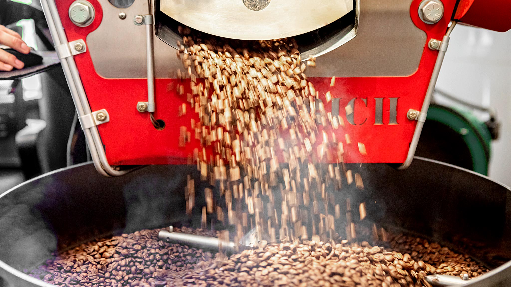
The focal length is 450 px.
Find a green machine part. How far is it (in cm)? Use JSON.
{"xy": [455, 138], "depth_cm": 86.5}
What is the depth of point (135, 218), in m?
0.687
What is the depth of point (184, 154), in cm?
47.5
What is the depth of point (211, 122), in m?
0.463
